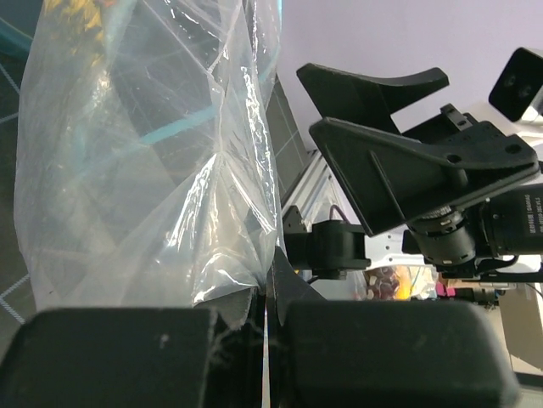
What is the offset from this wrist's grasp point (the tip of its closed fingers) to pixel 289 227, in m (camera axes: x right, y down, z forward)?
(0.034, 0.020, 0.438)

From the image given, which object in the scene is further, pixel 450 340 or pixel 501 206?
pixel 501 206

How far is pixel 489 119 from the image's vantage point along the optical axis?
0.821 ft

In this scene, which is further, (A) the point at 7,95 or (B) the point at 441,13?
(B) the point at 441,13

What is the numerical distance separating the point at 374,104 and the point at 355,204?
10.9 centimetres

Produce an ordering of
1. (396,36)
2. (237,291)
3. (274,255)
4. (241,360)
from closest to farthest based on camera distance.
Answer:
(241,360), (237,291), (274,255), (396,36)

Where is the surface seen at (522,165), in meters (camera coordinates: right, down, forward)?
(0.138, -0.022, 0.182)

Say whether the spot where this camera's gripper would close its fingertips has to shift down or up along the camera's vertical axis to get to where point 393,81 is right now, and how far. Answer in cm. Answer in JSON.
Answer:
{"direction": "up", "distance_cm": 12.0}

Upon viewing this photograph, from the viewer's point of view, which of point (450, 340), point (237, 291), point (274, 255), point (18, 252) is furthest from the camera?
point (18, 252)

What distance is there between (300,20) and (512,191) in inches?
20.24

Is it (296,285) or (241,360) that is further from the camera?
(296,285)

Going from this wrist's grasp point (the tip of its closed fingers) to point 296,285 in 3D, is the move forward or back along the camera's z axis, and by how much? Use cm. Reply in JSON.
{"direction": "back", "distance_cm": 5.7}

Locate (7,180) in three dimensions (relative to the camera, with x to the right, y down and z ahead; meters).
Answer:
(-0.206, -0.020, 0.256)

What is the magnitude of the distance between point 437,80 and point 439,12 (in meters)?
0.375

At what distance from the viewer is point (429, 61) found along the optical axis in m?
0.583

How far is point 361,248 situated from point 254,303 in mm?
434

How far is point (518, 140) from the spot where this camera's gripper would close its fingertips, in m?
0.157

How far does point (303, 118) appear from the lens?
72.0 centimetres

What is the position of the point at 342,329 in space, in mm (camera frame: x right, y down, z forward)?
(7, 12, 33)

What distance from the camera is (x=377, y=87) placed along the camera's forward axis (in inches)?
10.42

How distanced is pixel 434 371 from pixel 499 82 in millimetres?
293

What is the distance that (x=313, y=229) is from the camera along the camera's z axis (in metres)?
0.519

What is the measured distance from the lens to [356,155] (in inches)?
7.56

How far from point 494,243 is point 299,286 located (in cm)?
25.2

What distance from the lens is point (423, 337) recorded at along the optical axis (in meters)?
0.032

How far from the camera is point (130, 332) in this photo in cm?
3.2

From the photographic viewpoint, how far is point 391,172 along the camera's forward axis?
0.649 ft
